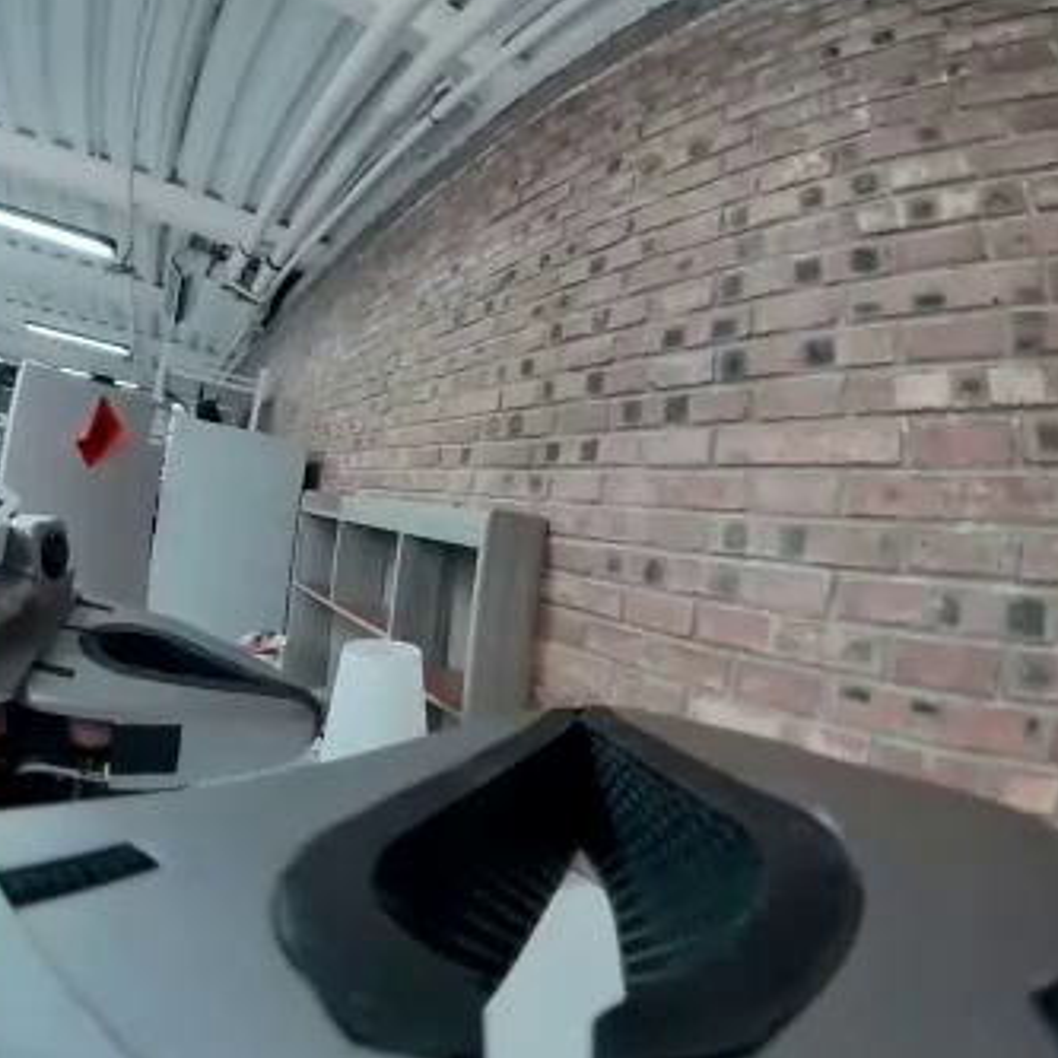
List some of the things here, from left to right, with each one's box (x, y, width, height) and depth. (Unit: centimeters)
- white partition panel: [149, 413, 156, 229]; 140.6 cm
- gray wooden cubby shelf: [286, 496, 260, 232]; 93.6 cm
- white lampshade: [321, 639, 108, 120]; 58.9 cm

